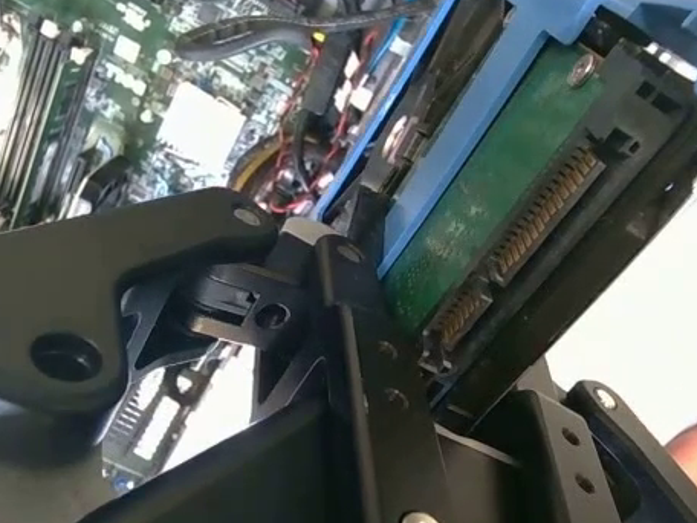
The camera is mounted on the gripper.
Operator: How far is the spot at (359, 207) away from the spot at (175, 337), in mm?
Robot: Looks like 58 mm.
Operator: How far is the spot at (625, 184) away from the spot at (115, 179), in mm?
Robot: Looks like 354 mm.
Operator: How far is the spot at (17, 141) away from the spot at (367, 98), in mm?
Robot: Looks like 248 mm.
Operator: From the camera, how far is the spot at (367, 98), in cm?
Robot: 32.1 cm or so.
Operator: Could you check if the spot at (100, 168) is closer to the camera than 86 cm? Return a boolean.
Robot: true
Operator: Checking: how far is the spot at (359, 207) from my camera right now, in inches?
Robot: Close to 5.7 in.
